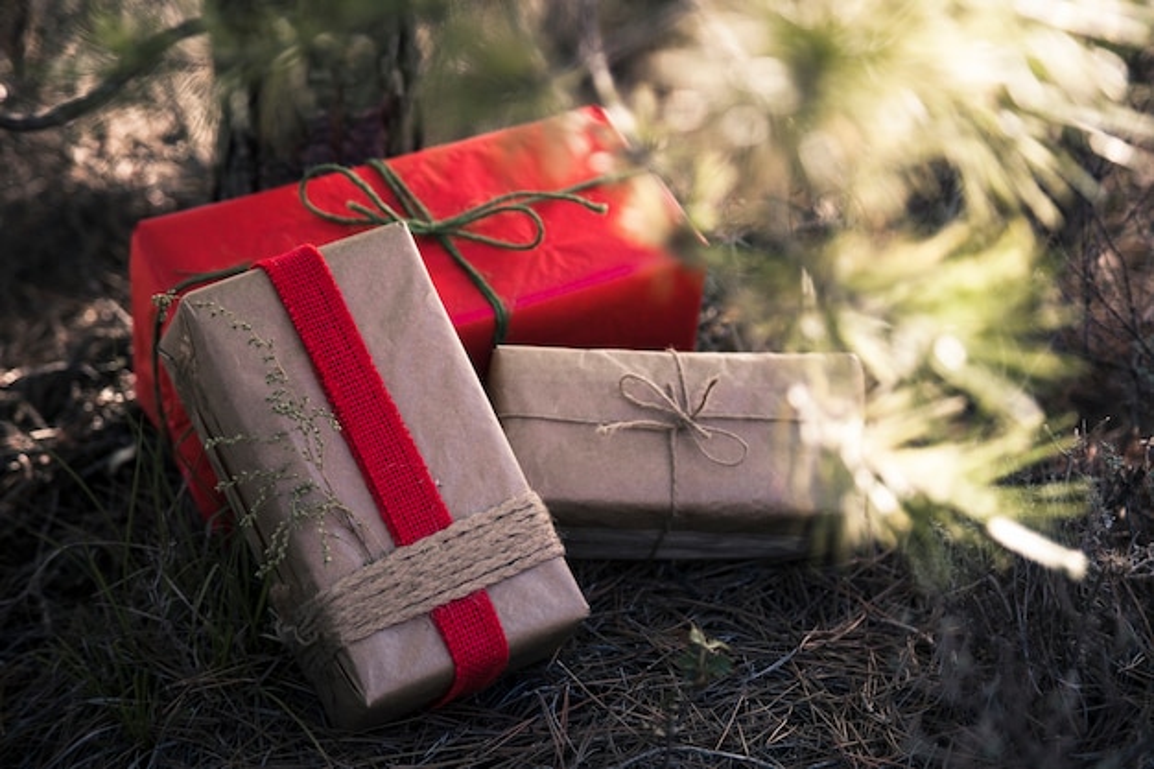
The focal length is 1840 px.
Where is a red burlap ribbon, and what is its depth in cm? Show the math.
Position in the image: (386, 452)
Opposite edges: (290, 253), (489, 681)
Size in pixels = sqrt((489 - 290)^2 + (681 - 253)^2) = 472 px
Real size ≈ 22.5 cm
Distance = focal length * real size / size in pixels = 1840 * 22.5 / 472 = 87.7 cm
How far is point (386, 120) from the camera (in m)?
1.123
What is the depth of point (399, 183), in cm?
101.8
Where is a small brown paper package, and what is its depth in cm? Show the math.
Position in the image: (334, 495)
Opposite edges: (260, 270), (452, 683)
Size in pixels = sqrt((452 - 260)^2 + (683 - 270)^2) = 455 px
Real size ≈ 21.5 cm
Distance = focal length * real size / size in pixels = 1840 * 21.5 / 455 = 86.9 cm
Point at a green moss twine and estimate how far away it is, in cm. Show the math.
Position in the image: (456, 222)
Opposite edges: (301, 196), (603, 211)
Size in pixels = sqrt((603 - 301)^2 + (211 - 196)^2) = 302 px
Real size ≈ 16.5 cm
Distance = focal length * real size / size in pixels = 1840 * 16.5 / 302 = 100.5 cm
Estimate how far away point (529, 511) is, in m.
0.883
